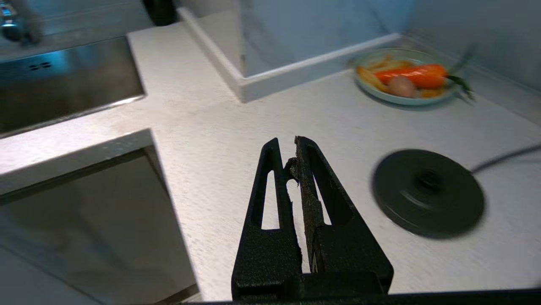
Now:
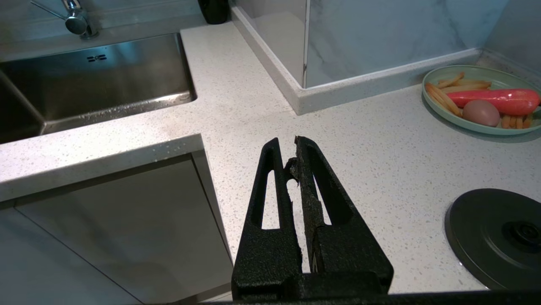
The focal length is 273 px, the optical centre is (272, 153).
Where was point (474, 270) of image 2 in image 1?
[394, 217]
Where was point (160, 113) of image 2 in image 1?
[109, 112]
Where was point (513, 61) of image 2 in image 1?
[428, 42]
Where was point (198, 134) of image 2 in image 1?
[148, 129]
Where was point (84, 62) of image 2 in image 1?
[26, 70]
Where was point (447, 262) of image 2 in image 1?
[372, 212]
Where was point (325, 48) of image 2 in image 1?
[259, 38]
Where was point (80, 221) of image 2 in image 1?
[34, 229]
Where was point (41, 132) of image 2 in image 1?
out of view
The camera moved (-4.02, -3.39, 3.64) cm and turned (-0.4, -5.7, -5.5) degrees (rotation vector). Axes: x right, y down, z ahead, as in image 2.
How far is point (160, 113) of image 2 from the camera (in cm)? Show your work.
In image 1: (109, 112)
Lens distortion: small
Corrected for the turn = (109, 112) rotated by (0.4, 5.7, 5.5) degrees = (148, 99)
Parallax in y = 99 − 113 = -14 px
Pixels from centre = 99 − 153 = -54 px
Depth = (focal length × move down − pixels from centre × move ahead) / parallax = (273 × (-3.39) − (-54) × 3.64) / (-14) = (-925.47 − (-196.56)) / (-14) = -728.91 / (-14) = 52.1 cm
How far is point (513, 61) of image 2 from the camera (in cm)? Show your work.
In image 1: (428, 42)
Lens distortion: small
Corrected for the turn = (428, 42) rotated by (0.4, 5.7, 5.5) degrees = (478, 50)
Parallax in x = 478 − 513 = -35 px
Pixels from centre = 478 − 272 = 206 px
Depth = (focal length × move right − pixels from centre × move ahead) / parallax = (273 × (-4.02) − 206 × 3.64) / (-35) = (-1097.46 − 749.84) / (-35) = -1847.3 / (-35) = 52.8 cm
